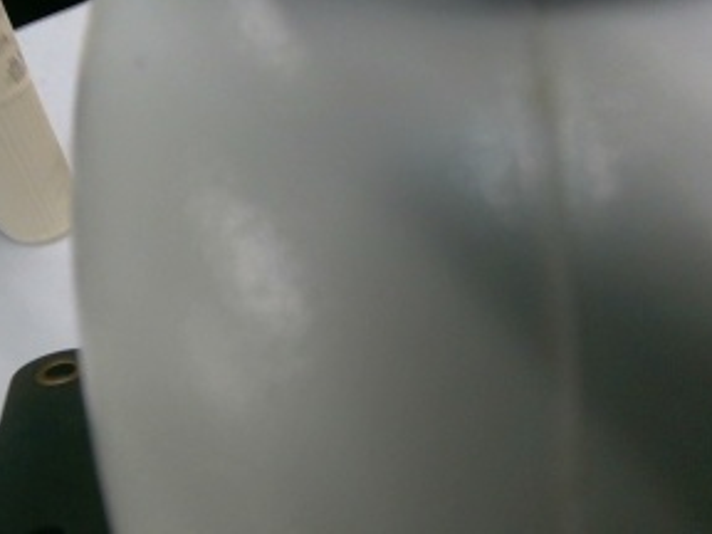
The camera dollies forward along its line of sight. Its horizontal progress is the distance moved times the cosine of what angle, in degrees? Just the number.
55
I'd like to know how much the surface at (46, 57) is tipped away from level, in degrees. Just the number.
0
